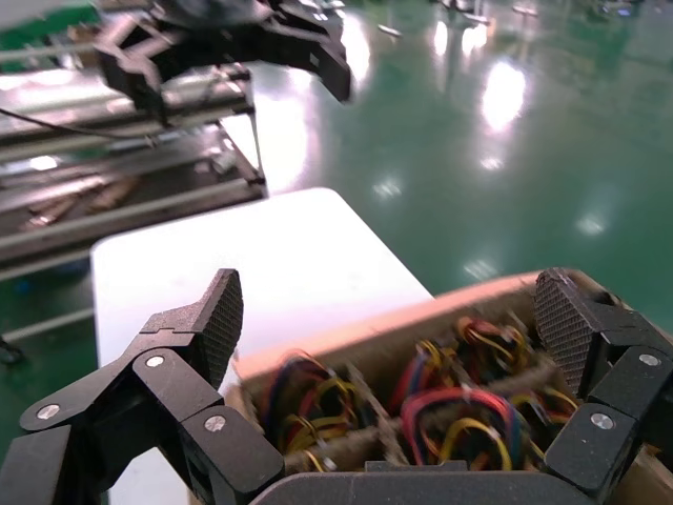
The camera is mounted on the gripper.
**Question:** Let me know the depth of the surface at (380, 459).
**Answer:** Its depth is about 15.0 inches.

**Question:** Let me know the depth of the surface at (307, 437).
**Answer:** Depth: 15.2 inches.

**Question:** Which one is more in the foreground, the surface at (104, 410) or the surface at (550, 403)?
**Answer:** Should be the surface at (104, 410).

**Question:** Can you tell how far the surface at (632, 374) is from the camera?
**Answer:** 3.6 inches from the camera.

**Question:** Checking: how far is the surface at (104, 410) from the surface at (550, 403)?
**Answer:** That's roughly 16.4 inches.

